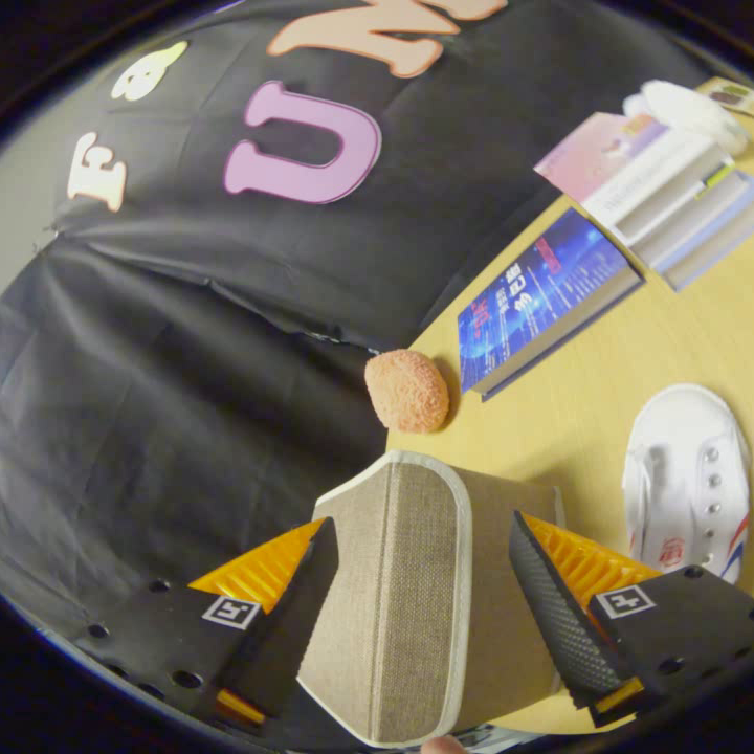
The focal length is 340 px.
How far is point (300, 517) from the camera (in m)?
0.65
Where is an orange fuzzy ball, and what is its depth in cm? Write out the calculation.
Location: (405, 391)
Endpoints: (373, 404), (445, 380)
Size in pixels = √((445 − 373)² + (404 − 380)²) = 76 px
Real size ≈ 11.7 cm
Distance = focal length × real size / size in pixels = 340 × 11.7 / 76 = 52.3 cm
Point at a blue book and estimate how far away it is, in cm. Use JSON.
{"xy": [548, 298], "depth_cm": 34.7}
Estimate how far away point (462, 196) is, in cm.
53.0
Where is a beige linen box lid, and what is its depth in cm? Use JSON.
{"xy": [396, 564], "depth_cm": 16.3}
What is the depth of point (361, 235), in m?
0.63
